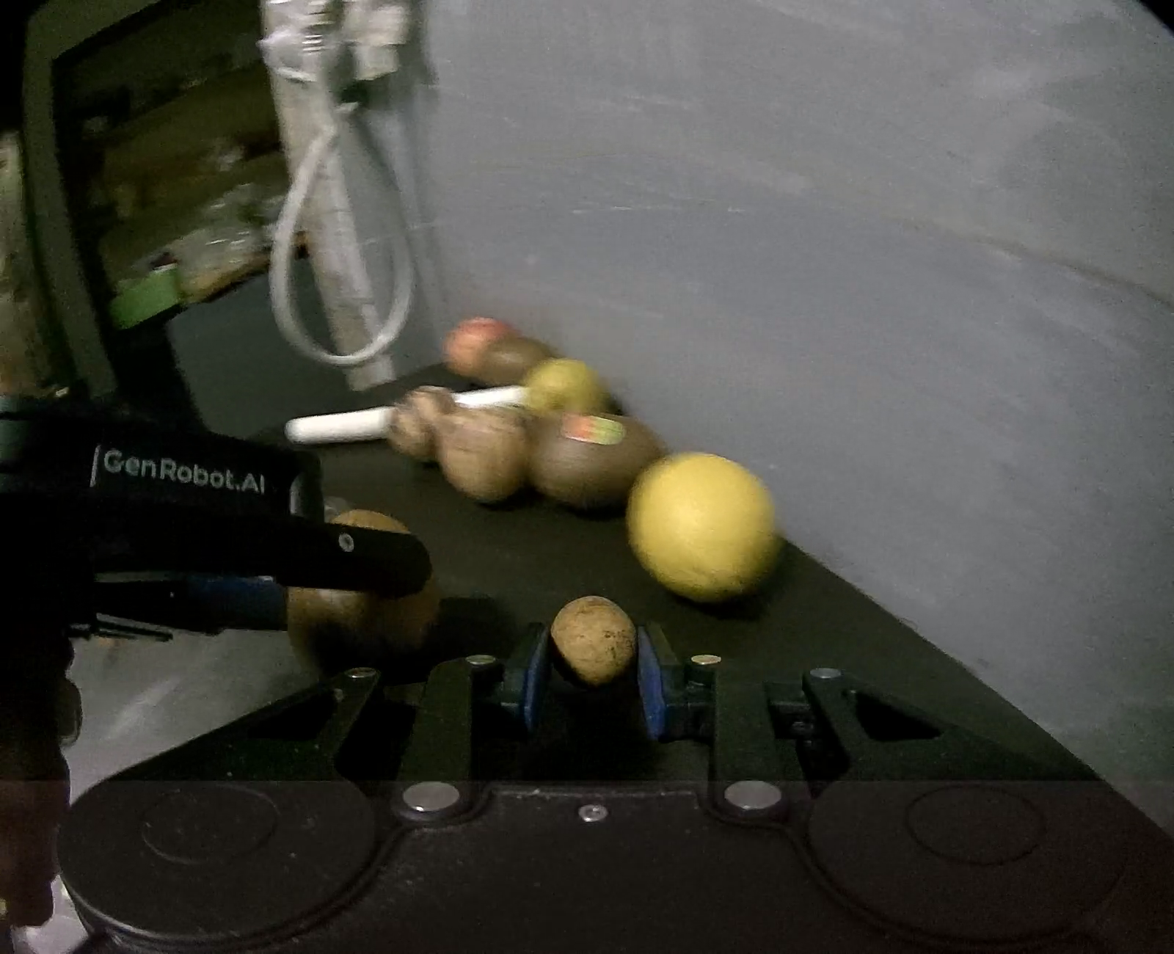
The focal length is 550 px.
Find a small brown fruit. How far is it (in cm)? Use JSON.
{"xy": [593, 639], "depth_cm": 13.9}
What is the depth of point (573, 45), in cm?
22.2
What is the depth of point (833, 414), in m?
0.196
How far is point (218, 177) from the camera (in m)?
1.309
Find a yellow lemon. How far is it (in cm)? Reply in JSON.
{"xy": [701, 525], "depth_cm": 19.1}
